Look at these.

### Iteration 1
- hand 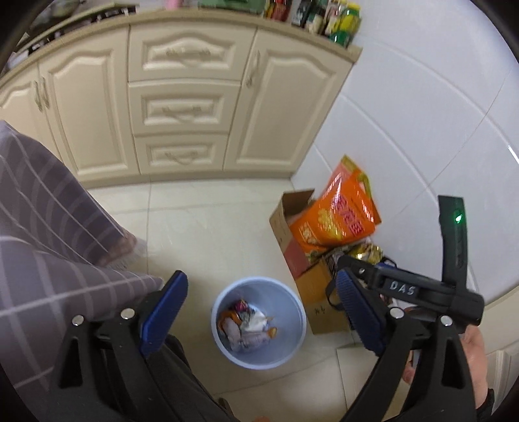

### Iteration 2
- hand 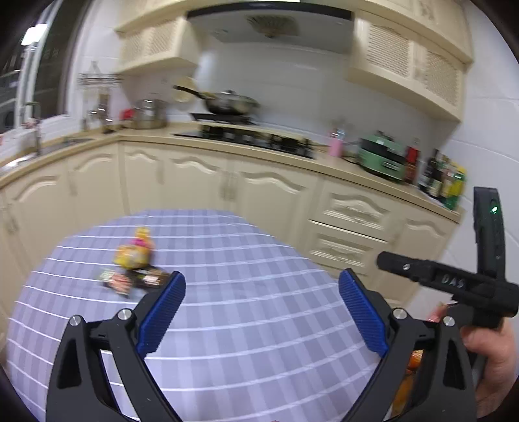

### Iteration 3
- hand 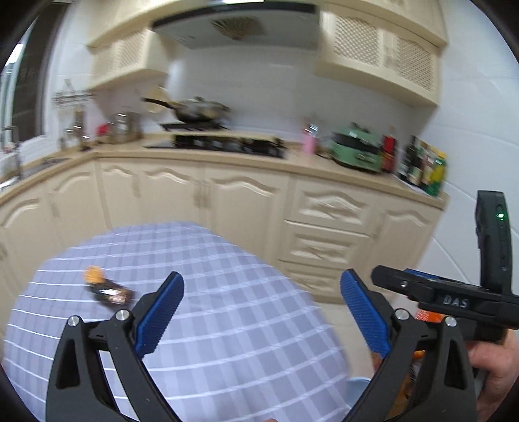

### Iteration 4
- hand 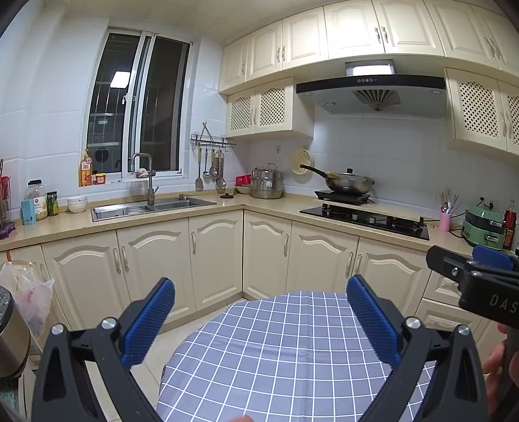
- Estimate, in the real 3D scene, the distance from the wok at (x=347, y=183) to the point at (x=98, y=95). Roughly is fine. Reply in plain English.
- Estimated: 1917 millimeters.
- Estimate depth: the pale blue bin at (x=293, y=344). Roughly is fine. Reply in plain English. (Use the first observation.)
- Its depth is about 453 millimeters.
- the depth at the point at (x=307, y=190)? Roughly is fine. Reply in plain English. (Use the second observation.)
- I'd say 832 millimeters.
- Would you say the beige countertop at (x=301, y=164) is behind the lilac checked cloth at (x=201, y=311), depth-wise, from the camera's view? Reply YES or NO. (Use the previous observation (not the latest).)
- YES.
